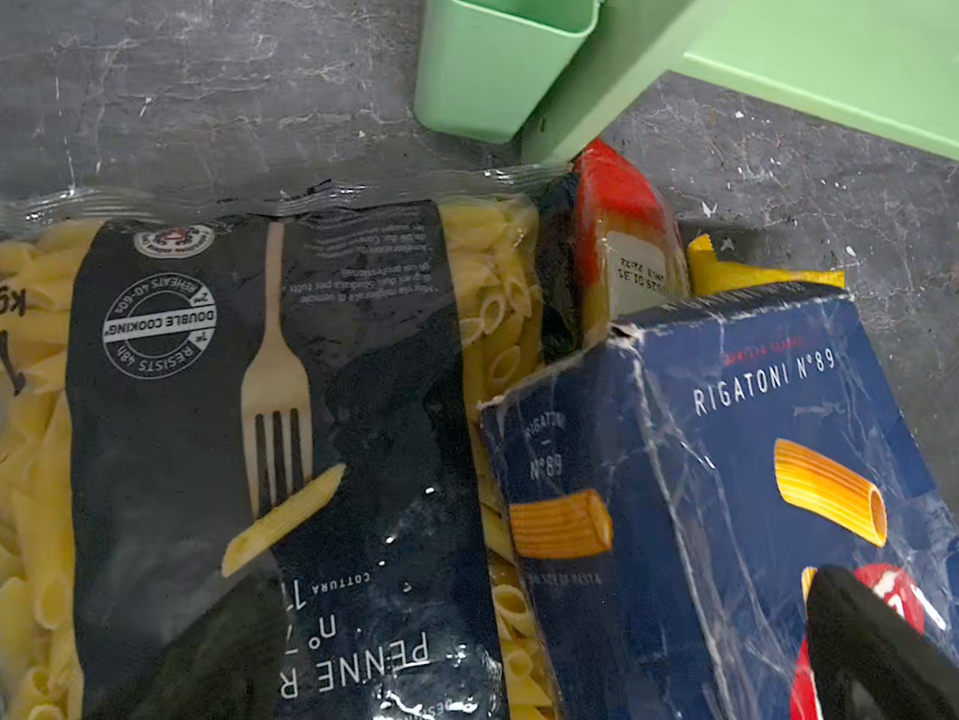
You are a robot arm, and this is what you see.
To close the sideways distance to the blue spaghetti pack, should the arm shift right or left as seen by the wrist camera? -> right
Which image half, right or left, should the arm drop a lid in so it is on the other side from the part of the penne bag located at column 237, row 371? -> right
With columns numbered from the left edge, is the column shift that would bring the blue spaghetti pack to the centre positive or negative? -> negative
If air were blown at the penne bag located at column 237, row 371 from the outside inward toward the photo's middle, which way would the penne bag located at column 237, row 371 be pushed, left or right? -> right
